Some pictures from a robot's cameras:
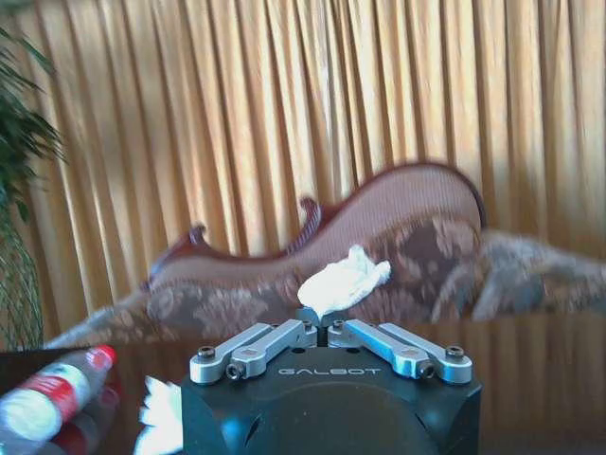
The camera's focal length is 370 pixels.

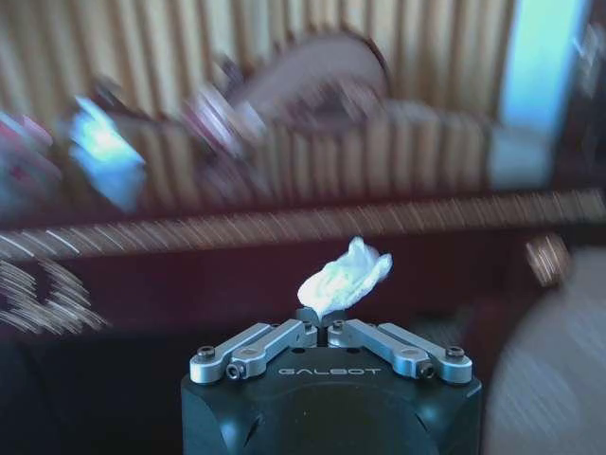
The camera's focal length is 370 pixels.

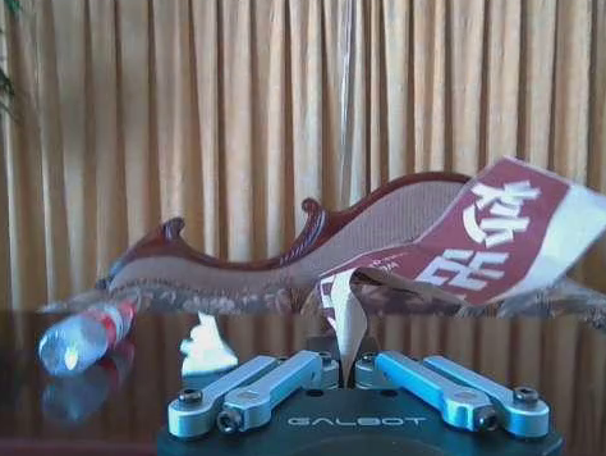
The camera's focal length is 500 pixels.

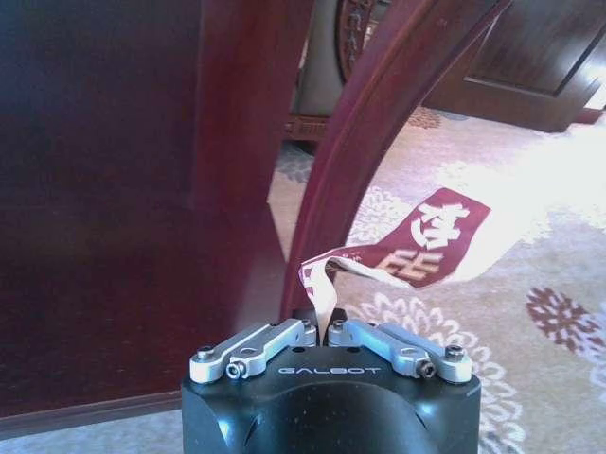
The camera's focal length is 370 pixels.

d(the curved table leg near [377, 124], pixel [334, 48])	0.71 m.
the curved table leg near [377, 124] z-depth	0.37 m.
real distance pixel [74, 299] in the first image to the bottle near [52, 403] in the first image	2.52 m.
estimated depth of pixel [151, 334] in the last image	0.63 m.
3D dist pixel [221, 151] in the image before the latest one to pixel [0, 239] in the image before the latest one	1.29 m.
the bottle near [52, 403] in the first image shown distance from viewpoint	0.41 m.
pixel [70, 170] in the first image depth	2.43 m.
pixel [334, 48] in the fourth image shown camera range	0.98 m.
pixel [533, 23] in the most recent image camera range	1.59 m.
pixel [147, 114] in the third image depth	2.61 m.
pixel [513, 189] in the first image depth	2.22 m.
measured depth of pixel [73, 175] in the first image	2.43 m.
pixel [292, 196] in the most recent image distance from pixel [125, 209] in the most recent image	0.45 m.
